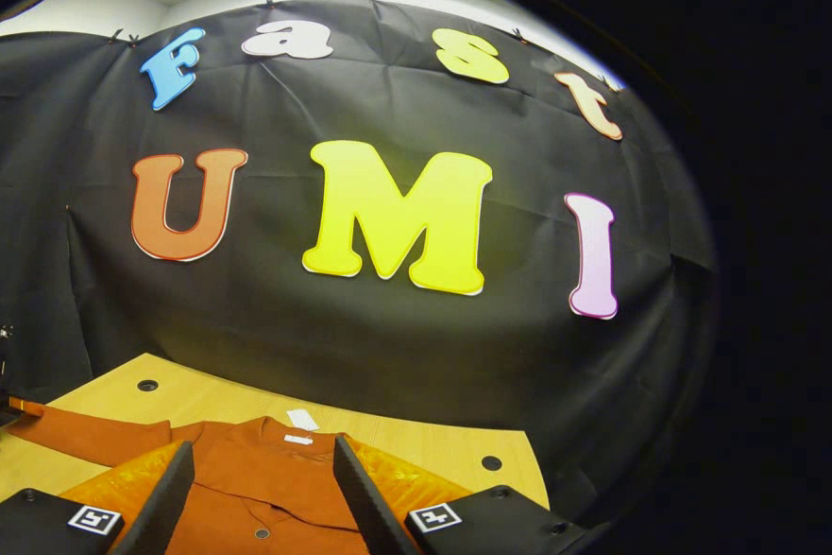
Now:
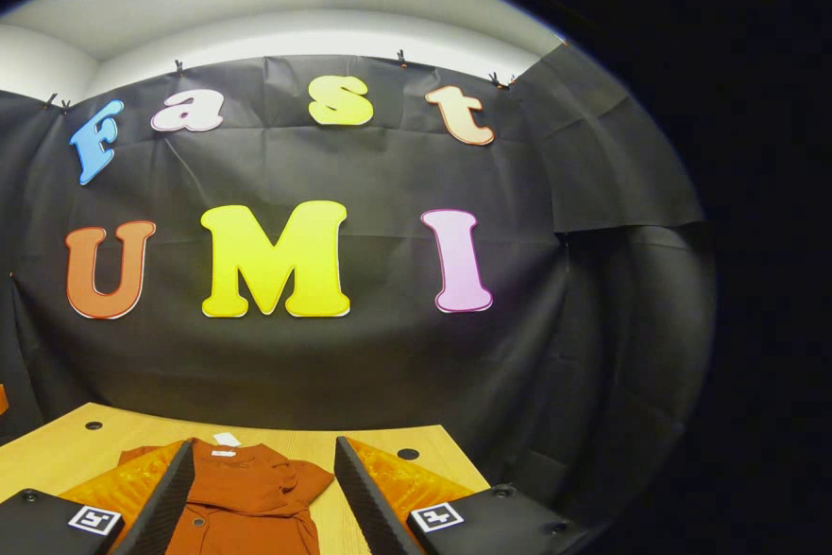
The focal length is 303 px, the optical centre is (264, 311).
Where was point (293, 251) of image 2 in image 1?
[426, 206]
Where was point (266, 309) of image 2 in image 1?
[384, 272]
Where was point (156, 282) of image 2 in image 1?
[244, 222]
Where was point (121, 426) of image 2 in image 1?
[181, 389]
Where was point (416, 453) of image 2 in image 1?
[498, 462]
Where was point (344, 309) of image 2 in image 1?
[476, 288]
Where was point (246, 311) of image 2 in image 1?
[359, 271]
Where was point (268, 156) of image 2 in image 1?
[394, 93]
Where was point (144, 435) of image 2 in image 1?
[208, 403]
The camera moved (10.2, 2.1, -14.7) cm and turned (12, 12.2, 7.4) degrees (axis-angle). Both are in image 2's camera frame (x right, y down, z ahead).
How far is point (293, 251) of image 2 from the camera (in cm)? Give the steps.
Same point in image 1: (426, 206)
Lens distortion: too large to triangulate
Depth ≈ 75.3 cm
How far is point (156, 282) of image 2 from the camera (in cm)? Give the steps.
Same point in image 1: (244, 222)
Lens distortion: too large to triangulate
Depth ≈ 80.6 cm
